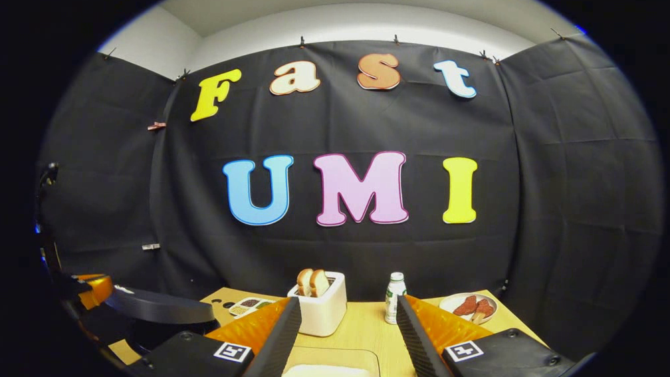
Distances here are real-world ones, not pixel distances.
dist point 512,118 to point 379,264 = 1083 mm
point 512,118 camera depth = 767 mm
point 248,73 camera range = 854 mm
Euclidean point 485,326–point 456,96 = 1081 mm
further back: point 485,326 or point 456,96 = point 456,96
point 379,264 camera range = 785 mm
